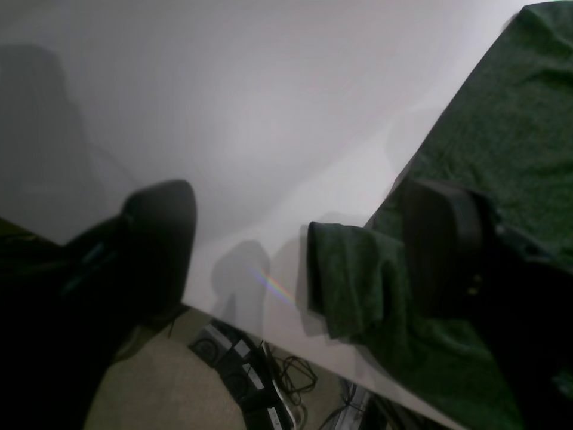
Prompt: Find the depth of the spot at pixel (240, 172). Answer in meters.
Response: Its depth is about 0.236 meters.

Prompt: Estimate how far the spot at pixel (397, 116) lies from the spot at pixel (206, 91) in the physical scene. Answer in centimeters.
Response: Straight line: 14.6 centimeters.

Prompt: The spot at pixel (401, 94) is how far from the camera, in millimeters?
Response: The spot at pixel (401, 94) sits about 249 millimeters away.

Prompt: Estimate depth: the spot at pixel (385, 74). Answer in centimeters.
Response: About 25.1 centimeters.

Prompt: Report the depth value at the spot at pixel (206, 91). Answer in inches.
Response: About 9.7 inches.

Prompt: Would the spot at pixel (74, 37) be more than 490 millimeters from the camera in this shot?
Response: no

